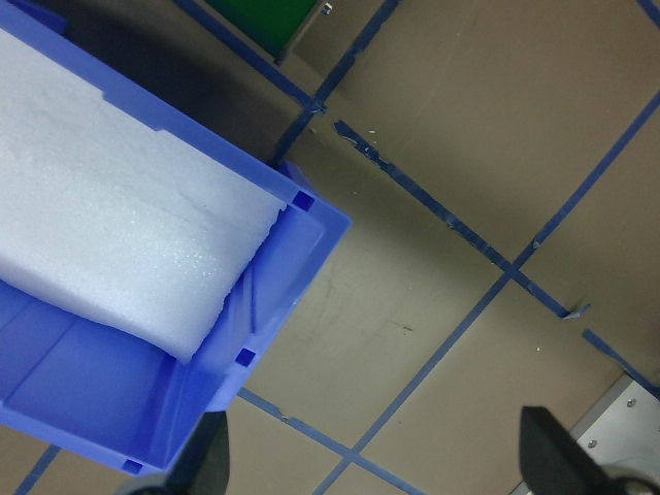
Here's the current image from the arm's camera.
To line the gripper up with the foam in its own frame, it must move 5.0 cm up.
For alignment with the foam, the direction of travel is left.
The axial distance from the jaws to the foam is 19.7 cm.
